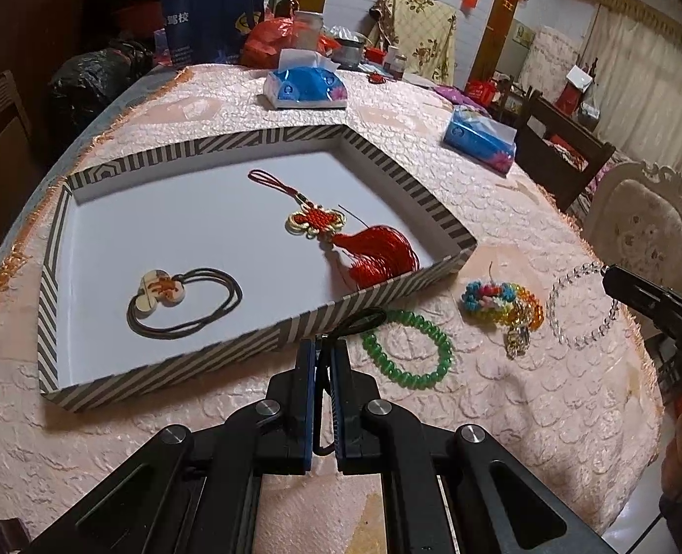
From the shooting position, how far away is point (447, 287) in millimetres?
252

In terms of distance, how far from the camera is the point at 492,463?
0.179ft

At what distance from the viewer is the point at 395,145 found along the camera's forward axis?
16.63 inches

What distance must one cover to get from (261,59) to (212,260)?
65.8 centimetres

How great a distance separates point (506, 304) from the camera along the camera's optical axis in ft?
0.754

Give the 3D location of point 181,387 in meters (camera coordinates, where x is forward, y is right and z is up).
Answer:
(0.153, -0.093, -0.066)

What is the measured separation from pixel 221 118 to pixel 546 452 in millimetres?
551

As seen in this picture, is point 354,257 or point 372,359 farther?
point 354,257

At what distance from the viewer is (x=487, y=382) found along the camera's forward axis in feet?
0.655

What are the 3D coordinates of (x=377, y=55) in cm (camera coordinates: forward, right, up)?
(153.9, 25.9, 139.2)

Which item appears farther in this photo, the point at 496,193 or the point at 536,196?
the point at 536,196

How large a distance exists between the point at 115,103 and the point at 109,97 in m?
0.184

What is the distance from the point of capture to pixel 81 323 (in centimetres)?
15.4

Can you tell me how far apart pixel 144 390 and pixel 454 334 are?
21.7 cm

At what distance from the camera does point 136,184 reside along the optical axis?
250 mm

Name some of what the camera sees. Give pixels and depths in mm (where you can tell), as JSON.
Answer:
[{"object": "red knot tassel", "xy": [358, 246], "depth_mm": 219}, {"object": "striped tray", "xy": [205, 359], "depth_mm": 144}, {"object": "green bead bracelet", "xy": [407, 350]}, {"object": "ring", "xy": [579, 300]}, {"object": "dark cord", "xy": [161, 291]}]

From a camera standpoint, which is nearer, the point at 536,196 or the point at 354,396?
the point at 354,396

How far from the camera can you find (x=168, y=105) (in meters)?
0.398
